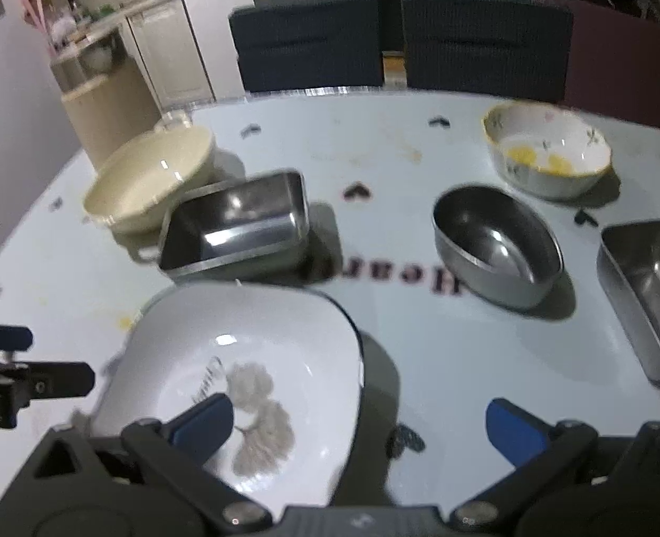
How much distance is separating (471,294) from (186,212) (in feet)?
0.93

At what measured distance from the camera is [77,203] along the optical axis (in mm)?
532

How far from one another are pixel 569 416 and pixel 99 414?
1.125 ft

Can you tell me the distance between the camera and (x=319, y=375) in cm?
27.6

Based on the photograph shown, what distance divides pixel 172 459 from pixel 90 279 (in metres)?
0.42

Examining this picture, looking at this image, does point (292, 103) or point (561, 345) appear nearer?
point (561, 345)

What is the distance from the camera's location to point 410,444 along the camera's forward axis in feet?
0.78

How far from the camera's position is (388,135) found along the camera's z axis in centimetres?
47.6

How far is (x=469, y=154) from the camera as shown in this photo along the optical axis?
0.43m

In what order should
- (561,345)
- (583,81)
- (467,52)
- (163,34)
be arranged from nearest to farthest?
(561,345)
(467,52)
(583,81)
(163,34)

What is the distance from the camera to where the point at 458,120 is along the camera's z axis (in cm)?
48.1

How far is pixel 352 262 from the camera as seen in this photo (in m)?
0.35

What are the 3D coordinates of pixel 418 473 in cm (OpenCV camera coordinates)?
(5.5, 13.0, 22.2)

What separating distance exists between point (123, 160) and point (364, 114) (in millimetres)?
339

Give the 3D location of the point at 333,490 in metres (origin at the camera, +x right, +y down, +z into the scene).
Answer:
(0.000, 0.130, 0.207)

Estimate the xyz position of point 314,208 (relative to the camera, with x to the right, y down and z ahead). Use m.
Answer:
(-0.016, -0.062, 0.402)

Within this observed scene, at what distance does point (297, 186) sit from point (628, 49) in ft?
6.05

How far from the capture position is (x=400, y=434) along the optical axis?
0.24 metres

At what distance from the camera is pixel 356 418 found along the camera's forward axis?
216 millimetres

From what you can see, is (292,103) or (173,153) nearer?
(173,153)

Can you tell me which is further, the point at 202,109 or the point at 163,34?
the point at 163,34

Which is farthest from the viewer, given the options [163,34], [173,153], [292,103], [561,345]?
[163,34]

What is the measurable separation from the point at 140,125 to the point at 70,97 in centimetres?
13.3
